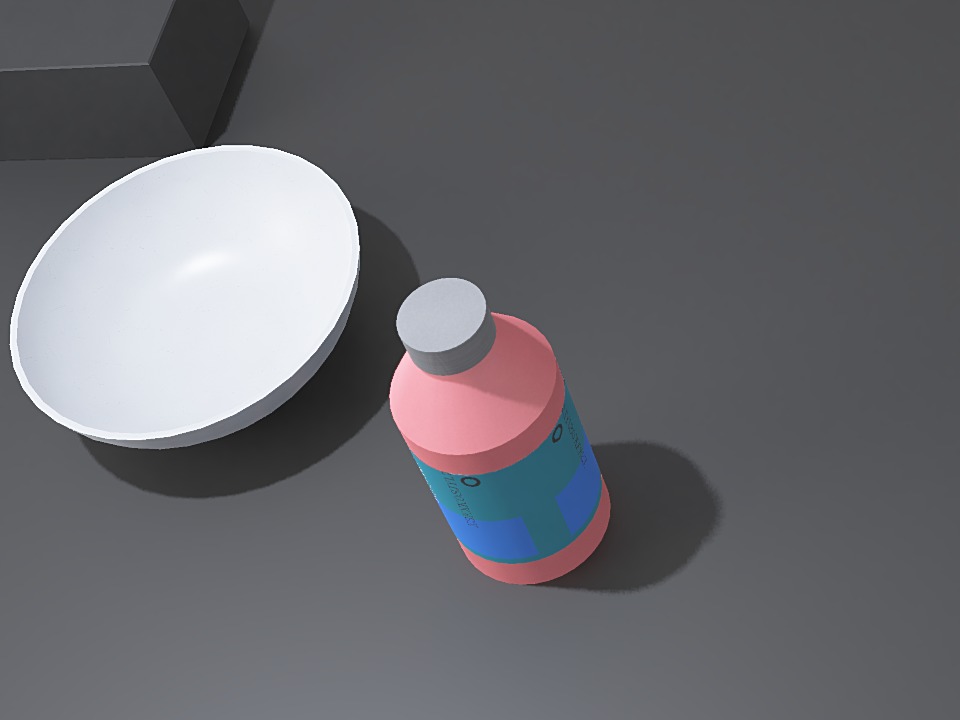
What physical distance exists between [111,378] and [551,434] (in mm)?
238

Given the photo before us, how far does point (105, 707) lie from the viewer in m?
0.706

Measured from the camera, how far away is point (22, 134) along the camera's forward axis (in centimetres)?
88.6

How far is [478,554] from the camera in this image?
0.682m

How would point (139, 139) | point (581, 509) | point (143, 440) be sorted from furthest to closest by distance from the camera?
1. point (139, 139)
2. point (143, 440)
3. point (581, 509)

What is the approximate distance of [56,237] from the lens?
801mm

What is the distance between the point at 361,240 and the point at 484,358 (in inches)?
8.34

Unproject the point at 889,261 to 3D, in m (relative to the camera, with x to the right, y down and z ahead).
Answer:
(0.158, -0.038, 0.732)

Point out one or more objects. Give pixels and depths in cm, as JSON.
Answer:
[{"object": "bowl", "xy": [187, 298], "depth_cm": 81.4}]

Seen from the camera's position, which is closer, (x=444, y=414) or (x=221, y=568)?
(x=444, y=414)

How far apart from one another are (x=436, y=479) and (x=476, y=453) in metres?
0.029

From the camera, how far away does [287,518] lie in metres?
0.736

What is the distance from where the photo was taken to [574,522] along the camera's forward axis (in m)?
0.671

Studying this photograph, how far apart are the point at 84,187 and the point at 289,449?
0.660 ft

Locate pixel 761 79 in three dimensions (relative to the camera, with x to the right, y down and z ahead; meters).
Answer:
(0.120, -0.119, 0.807)

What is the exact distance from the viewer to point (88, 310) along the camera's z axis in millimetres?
807

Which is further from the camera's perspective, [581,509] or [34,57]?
[34,57]

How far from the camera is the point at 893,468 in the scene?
67.7 cm
